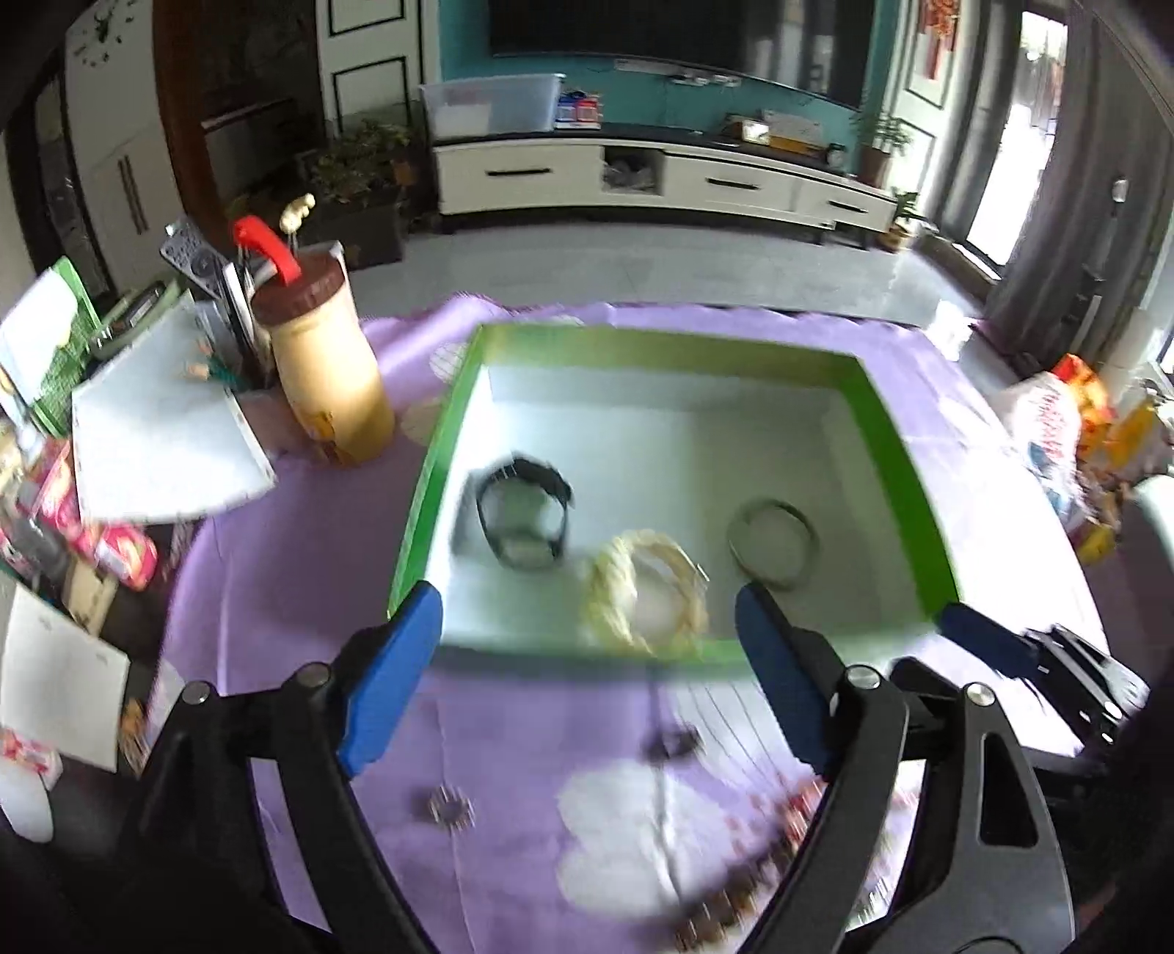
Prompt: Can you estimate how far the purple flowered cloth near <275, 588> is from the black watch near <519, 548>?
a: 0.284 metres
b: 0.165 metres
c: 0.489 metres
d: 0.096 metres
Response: b: 0.165 metres

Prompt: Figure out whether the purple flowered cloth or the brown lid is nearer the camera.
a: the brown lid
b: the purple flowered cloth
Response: a: the brown lid

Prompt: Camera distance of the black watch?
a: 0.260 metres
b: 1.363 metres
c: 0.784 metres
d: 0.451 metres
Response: a: 0.260 metres

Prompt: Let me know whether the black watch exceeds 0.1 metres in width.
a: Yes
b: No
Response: b: No

